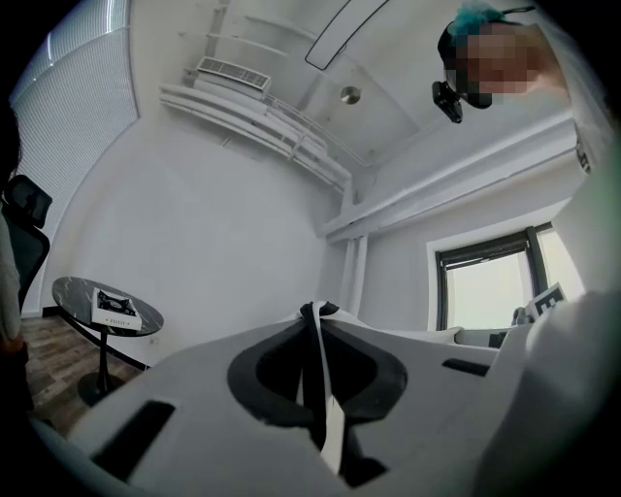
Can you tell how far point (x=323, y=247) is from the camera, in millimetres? 2030
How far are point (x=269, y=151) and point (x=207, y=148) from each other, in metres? 0.891
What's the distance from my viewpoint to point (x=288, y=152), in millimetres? 1699
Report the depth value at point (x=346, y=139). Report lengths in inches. 77.4
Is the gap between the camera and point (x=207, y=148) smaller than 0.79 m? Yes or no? No.
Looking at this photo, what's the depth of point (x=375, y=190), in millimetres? 1846
